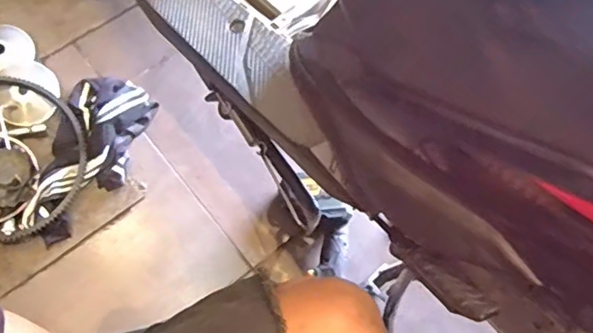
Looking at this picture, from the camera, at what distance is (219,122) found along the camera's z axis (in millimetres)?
1017

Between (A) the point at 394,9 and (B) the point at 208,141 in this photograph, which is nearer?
(A) the point at 394,9

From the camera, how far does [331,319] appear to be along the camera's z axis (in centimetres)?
45.0

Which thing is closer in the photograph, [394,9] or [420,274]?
[394,9]

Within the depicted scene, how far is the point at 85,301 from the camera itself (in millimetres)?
853

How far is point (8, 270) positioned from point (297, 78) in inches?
22.89

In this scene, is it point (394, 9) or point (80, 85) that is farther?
point (80, 85)

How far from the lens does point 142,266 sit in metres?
0.884

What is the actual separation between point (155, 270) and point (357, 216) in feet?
1.149

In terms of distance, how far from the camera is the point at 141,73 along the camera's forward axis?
1.046m

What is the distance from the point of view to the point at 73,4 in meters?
1.070

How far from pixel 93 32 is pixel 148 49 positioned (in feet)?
0.369

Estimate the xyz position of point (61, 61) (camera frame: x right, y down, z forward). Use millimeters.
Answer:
(-445, -198, 1020)

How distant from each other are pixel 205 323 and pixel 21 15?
0.829 meters

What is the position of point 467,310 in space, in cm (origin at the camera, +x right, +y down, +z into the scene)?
(14.4, 12.2, 47.4)

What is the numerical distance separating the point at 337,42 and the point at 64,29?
719 mm

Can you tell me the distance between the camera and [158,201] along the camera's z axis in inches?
36.94

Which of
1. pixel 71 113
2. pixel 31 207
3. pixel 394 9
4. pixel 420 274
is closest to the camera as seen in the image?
pixel 394 9

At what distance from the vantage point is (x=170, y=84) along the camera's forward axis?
3.416ft

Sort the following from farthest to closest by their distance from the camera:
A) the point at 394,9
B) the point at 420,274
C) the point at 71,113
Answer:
the point at 71,113 > the point at 420,274 > the point at 394,9

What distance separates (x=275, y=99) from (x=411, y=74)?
210mm

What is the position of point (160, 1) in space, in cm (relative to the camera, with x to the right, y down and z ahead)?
(-17.5, -21.1, 70.3)

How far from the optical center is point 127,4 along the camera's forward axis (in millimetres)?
1068
